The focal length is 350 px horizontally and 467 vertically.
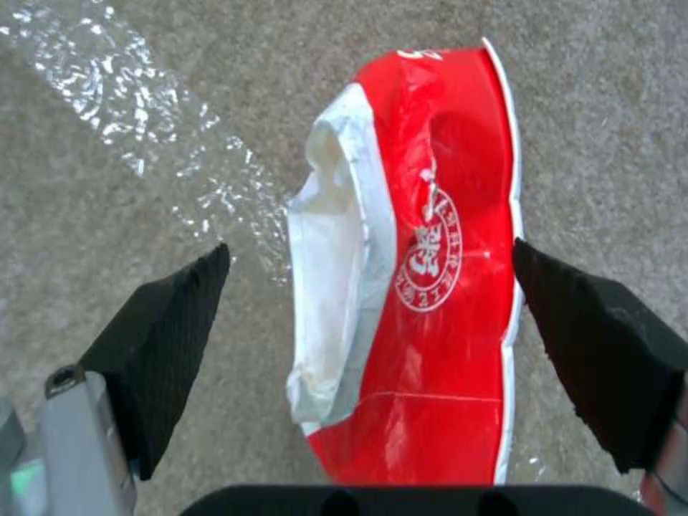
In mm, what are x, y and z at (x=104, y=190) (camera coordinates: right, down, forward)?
(-121, -26, 176)

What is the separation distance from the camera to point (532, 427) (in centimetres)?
18.8

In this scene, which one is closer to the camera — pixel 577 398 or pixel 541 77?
pixel 577 398

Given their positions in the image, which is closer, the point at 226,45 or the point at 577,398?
the point at 577,398

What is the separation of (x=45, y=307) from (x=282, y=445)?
128mm

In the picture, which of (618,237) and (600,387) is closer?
(600,387)

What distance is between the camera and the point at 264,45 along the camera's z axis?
18.4cm

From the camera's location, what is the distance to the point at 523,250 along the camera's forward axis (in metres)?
0.121

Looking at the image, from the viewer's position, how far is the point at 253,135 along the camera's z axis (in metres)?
0.182

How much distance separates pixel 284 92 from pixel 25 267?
144 mm

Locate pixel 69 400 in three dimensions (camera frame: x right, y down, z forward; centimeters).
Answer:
(-5.0, 1.9, 6.4)

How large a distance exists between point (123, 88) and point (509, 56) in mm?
207

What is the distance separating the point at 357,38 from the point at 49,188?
167mm

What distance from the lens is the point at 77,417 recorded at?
62mm

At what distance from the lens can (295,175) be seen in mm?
183

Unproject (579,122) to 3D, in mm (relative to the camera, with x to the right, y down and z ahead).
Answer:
(132, -57, 196)

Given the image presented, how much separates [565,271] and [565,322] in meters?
0.011

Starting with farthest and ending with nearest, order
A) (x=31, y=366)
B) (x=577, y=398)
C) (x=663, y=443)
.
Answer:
(x=31, y=366), (x=577, y=398), (x=663, y=443)

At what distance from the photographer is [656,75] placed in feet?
0.655

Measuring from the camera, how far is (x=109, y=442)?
6.4 centimetres

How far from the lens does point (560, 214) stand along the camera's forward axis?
0.193 m

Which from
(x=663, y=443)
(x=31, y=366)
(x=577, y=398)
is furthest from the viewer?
(x=31, y=366)

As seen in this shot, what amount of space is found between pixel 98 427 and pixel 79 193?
0.152 m
